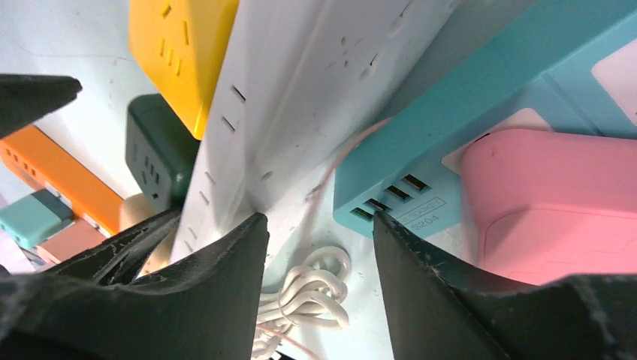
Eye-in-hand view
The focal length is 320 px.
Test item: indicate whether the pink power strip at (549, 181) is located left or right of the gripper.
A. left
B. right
B
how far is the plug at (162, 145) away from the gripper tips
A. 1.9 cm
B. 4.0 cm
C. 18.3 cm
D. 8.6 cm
D
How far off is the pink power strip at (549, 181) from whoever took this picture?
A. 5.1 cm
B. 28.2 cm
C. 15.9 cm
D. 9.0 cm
D
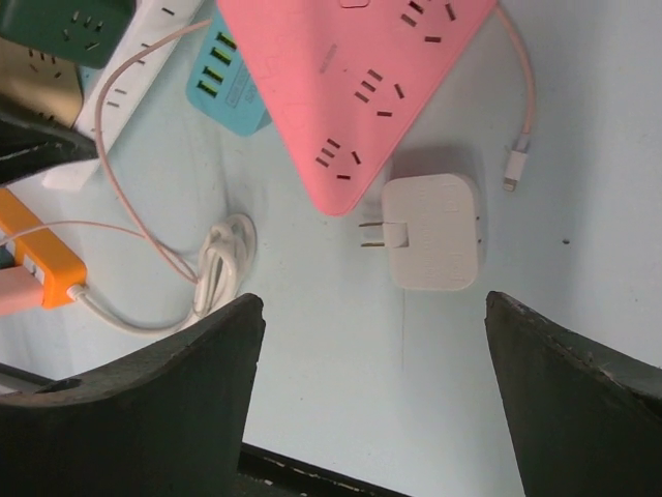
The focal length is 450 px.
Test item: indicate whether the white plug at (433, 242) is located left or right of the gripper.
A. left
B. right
B
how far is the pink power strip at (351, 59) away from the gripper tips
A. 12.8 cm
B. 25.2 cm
A
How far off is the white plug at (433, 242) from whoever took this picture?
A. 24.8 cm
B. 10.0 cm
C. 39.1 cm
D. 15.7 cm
A
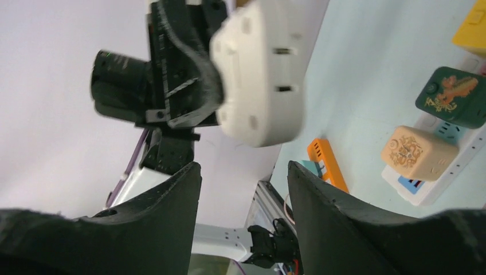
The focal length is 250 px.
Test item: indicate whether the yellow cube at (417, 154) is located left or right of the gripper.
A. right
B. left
A
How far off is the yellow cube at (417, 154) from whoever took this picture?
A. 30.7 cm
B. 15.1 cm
A
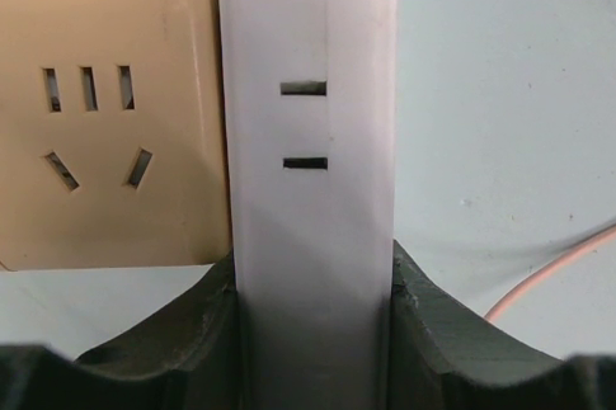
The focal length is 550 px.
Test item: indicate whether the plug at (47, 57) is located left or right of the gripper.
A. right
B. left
B
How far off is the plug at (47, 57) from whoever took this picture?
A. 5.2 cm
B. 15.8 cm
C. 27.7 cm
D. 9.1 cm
D
